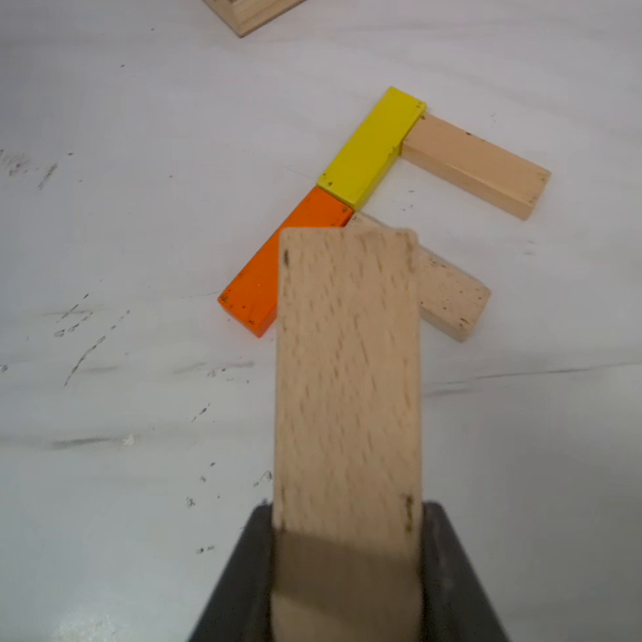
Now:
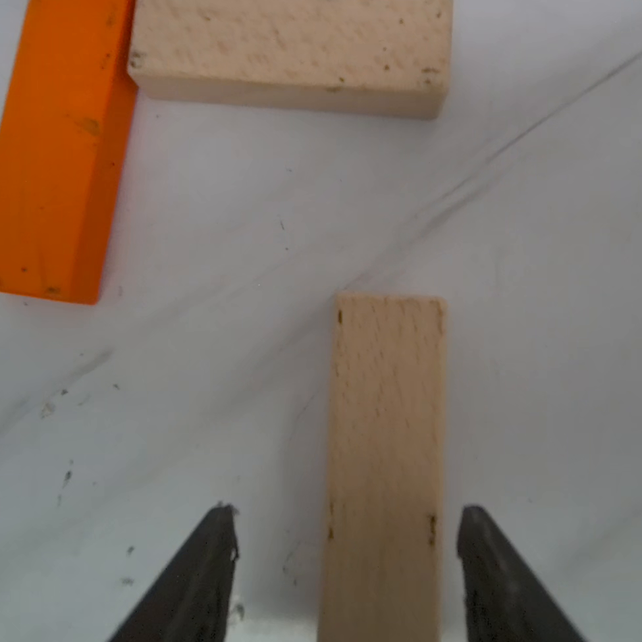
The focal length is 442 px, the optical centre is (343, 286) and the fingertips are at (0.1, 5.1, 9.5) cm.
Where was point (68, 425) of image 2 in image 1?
[217, 386]
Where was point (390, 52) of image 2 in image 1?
[449, 302]
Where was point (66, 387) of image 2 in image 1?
[225, 368]
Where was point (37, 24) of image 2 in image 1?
[301, 210]
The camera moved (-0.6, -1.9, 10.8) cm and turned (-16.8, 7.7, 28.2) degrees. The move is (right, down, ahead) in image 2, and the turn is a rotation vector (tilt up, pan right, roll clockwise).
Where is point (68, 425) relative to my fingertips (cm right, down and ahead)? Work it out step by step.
Same point in image 1: (217, 386)
Lens distortion: small
Without the rotation = (217, 386) rotated by (16.8, -7.7, -28.2) degrees = (191, 323)
Disparity in x = 191 - 68 = 123 px
Pixels from centre = 191 - 343 = -152 px
Depth = (focal length * move right - pixels from centre * move ahead) / disparity = (442 * (-0.6) - (-152) * 10.8) / 123 = (-265.2 - (-1641.6)) / 123 = 1376.4 / 123 = 11.2 cm
Right of the camera: about -7.0 cm
Down from the camera: about 3.3 cm
From the fingertips = (right, down, depth) - fingertips = (-7.0, 3.3, 11.2) - (0.1, 5.1, 9.5) = (-7.1, -1.8, 1.7) cm
Is that point where the fingertips would close? no
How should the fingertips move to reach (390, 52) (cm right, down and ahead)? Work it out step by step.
Same point in image 1: (449, 302)
Lens distortion: small, but non-square pixels can throw off triangulation
Estimated depth: about 11.7 cm
Right of the camera: about 1.3 cm
Down from the camera: about -5.8 cm
From the fingertips = (right, down, depth) - fingertips = (1.3, -5.8, 11.7) - (0.1, 5.1, 9.5) = (1.2, -10.9, 2.2) cm
Is that point where the fingertips would close? no
